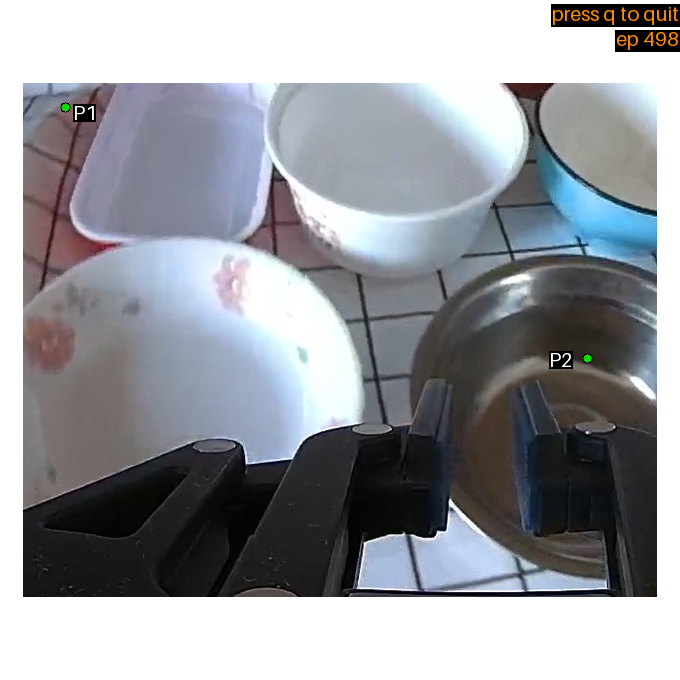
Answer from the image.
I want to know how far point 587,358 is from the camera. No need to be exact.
361mm
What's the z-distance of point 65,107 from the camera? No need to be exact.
467mm
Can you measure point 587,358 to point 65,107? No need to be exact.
380mm
